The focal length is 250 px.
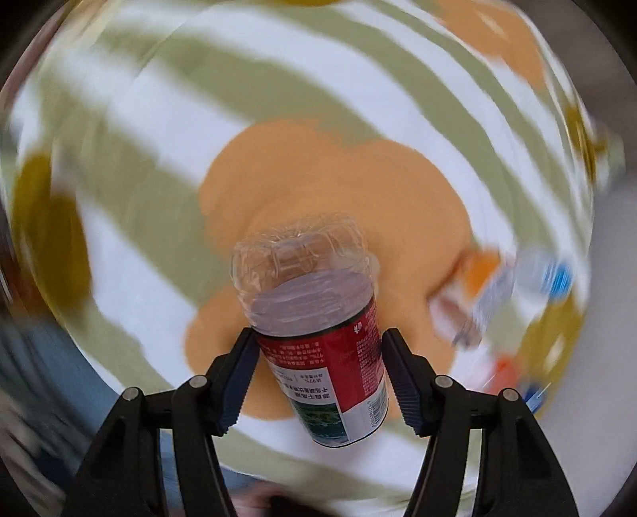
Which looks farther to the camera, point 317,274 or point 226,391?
point 317,274

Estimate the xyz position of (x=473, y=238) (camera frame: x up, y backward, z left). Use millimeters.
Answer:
(24, -184, -133)

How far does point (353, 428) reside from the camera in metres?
0.101

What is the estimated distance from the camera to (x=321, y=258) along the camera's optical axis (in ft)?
0.312

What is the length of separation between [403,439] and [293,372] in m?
0.181

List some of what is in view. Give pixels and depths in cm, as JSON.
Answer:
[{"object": "cup", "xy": [318, 318], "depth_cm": 8.8}]

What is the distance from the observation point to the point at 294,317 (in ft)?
0.291

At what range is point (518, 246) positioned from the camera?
201 millimetres

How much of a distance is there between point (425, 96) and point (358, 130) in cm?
8.6

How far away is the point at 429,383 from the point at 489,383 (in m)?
0.210

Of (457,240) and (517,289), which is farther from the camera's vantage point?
(517,289)

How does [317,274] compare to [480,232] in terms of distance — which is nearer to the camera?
[317,274]

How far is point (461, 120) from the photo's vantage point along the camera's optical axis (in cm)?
17.5

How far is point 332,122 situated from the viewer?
0.149 meters

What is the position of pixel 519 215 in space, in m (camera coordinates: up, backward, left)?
(0.056, -0.199, -0.217)

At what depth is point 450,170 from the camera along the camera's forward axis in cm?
17.5

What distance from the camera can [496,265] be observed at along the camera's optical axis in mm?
160

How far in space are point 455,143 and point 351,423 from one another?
22.5cm
